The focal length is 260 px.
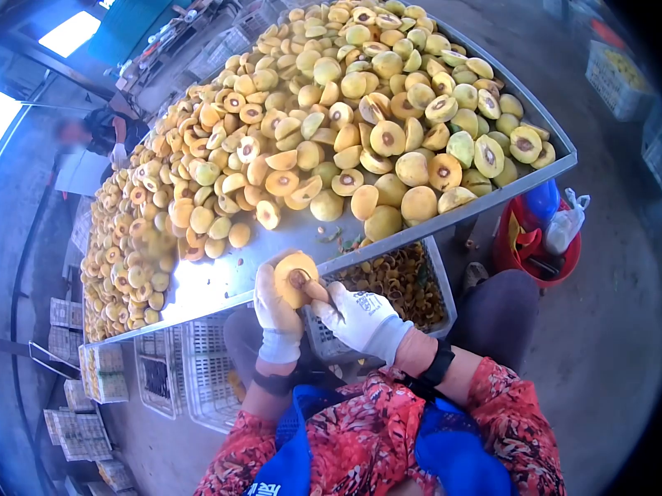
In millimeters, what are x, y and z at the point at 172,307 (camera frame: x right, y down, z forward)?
(-495, 193, 674)

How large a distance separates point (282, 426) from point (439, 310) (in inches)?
22.85

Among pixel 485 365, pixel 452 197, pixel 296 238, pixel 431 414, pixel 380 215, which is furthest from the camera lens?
pixel 296 238

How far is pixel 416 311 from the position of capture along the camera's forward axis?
74.5cm

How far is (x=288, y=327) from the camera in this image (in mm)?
331

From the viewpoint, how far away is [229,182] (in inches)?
21.41

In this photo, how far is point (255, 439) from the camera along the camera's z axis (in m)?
0.269

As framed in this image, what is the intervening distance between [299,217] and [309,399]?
36.9 centimetres

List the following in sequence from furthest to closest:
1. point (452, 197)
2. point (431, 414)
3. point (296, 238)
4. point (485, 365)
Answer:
point (296, 238), point (452, 197), point (485, 365), point (431, 414)

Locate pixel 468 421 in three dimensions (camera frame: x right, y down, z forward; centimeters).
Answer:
(17.3, 20.5, 21.8)

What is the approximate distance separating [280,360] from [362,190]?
31.2 centimetres

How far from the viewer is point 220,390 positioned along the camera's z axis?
85.1 cm

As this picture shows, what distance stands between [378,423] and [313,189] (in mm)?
411

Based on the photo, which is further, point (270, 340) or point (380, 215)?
point (380, 215)

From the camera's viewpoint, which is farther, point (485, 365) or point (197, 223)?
point (197, 223)

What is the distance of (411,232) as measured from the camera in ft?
1.307

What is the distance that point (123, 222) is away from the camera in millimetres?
786

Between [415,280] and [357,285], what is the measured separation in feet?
0.640

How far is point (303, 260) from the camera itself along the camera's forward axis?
14.45 inches

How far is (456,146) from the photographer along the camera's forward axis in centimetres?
38.4

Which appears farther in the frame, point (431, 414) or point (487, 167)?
point (487, 167)

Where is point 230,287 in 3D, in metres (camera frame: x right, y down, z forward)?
(-0.241, 0.097, 0.577)

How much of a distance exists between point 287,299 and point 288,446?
0.670ft
